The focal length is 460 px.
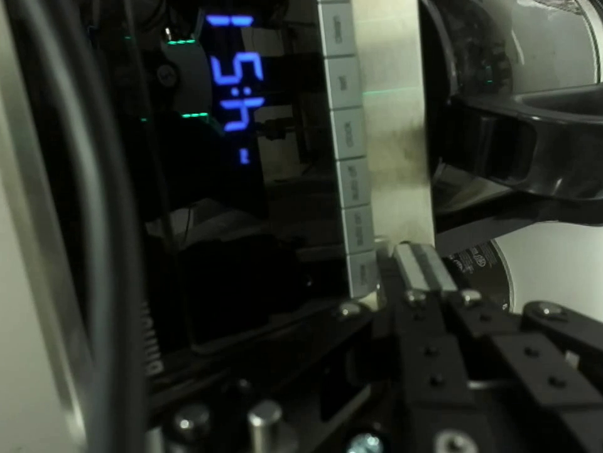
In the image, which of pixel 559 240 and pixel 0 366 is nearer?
pixel 559 240

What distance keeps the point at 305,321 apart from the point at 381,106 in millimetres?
91

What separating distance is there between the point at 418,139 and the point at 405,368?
0.354 feet

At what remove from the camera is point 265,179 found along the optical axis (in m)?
0.149

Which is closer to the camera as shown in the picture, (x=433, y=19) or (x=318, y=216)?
(x=318, y=216)

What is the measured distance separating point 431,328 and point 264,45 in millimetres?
98

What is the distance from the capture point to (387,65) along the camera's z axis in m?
0.168

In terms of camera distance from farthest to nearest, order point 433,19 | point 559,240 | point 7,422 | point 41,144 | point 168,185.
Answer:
point 7,422 → point 559,240 → point 433,19 → point 168,185 → point 41,144

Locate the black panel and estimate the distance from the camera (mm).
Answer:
(281, 201), 152 mm

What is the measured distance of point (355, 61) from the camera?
15.8cm

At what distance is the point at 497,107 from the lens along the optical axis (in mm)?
187

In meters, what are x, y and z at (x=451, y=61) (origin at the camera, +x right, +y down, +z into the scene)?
(0.069, -0.076, 0.209)

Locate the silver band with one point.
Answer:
[397, 156]

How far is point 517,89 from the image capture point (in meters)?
0.227

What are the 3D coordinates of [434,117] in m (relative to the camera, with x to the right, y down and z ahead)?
(0.061, -0.050, 0.207)

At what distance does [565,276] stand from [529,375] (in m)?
0.345

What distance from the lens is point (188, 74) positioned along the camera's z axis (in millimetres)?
135

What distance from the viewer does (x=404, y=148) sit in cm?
17.3

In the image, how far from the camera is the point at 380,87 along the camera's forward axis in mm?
167
